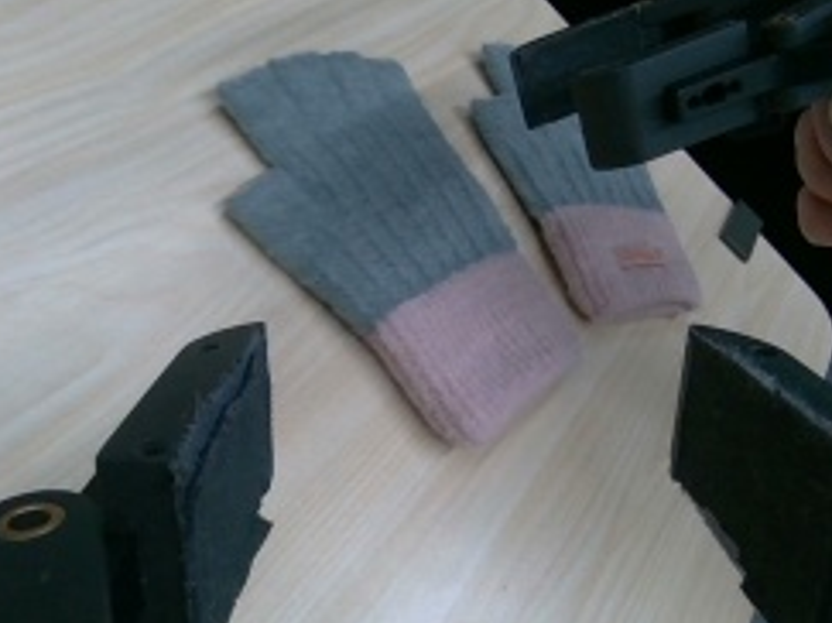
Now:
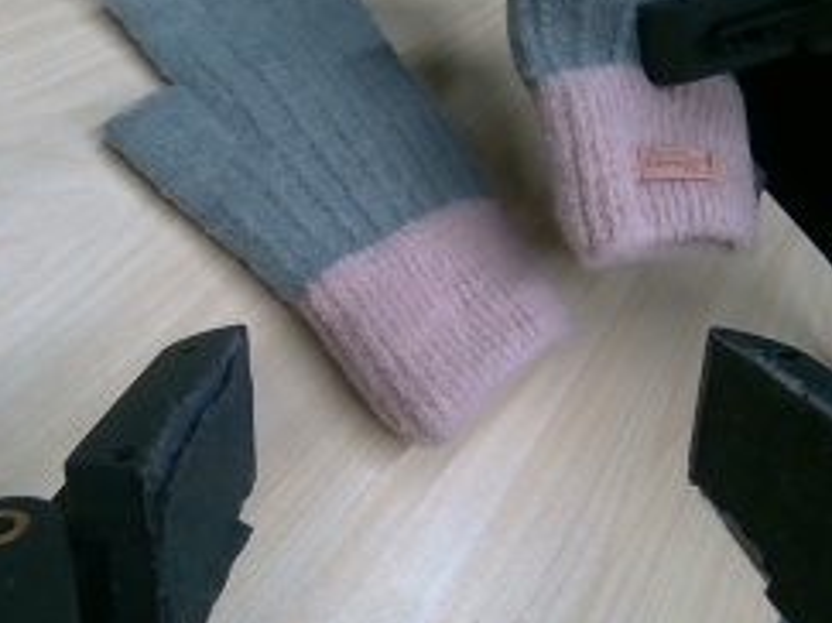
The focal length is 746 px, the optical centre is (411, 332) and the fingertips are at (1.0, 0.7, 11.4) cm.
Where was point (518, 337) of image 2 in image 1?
[539, 364]
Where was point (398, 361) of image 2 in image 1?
[446, 382]
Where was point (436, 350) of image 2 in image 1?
[474, 374]
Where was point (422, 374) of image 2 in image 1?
[464, 393]
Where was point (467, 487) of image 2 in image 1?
[497, 482]
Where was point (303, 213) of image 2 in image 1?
[372, 267]
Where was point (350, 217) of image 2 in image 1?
[408, 270]
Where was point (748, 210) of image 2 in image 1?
[691, 279]
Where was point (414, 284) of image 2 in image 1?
[457, 322]
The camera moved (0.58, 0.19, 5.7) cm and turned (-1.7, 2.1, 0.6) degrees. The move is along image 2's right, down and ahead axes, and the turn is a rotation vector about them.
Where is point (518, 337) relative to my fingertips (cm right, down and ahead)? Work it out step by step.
Match in image 1: (539, 364)
Lens distortion: small
Without the rotation = (539, 364) rotated by (1.7, -2.1, -0.6) degrees = (511, 341)
Shift in x = 511 - 518 = -7 px, too small to triangulate
Depth by eye ≈ 21.0 cm
Right of the camera = (x - centre x) · depth / focal length = (518 - 411) · 21.0 / 746 = 3.0 cm
Down from the camera = (y - centre y) · depth / focal length = (337 - 332) · 21.0 / 746 = 0.1 cm
Offset = (right, down, depth) - fingertips = (3.0, 0.1, 21.0) - (1.0, 0.7, 11.4) = (2.0, -0.6, 9.6) cm
Is that point where the fingertips would close? no
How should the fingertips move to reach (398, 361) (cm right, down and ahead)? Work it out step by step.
Match in image 1: (446, 382)
Lens distortion: small
Without the rotation = (446, 382) rotated by (1.7, -2.1, -0.6) degrees = (419, 360)
Shift in x = 419 - 398 = 21 px
Pixels from centre = 419 - 411 = 8 px
Depth = (focal length · move right - pixels from centre · move ahead) / shift = (746 · 0.58 - 8 · 5.7) / 21 = (432.68 - 45.6) / 21 = 387.08 / 21 = 18.4 cm
Right of the camera = (x - centre x) · depth / focal length = (398 - 411) · 18.4 / 746 = -0.3 cm
Down from the camera = (y - centre y) · depth / focal length = (361 - 332) · 18.4 / 746 = 0.7 cm
Offset = (right, down, depth) - fingertips = (-0.3, 0.7, 18.4) - (1.0, 0.7, 11.4) = (-1.3, 0.0, 7.0) cm
Is that point where the fingertips would close? no
